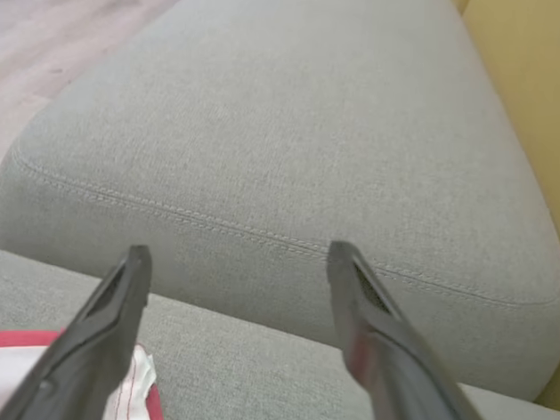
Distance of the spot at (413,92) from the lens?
Around 56.2 cm.

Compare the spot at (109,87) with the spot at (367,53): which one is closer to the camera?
The spot at (109,87).

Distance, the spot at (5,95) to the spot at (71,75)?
Around 19.2 cm.

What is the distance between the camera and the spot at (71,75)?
Around 115.9 cm.

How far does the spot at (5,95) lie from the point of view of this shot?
Around 102.5 cm.

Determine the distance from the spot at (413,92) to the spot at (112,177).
Around 38.0 cm.

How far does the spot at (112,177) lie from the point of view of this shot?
Around 37.2 cm.

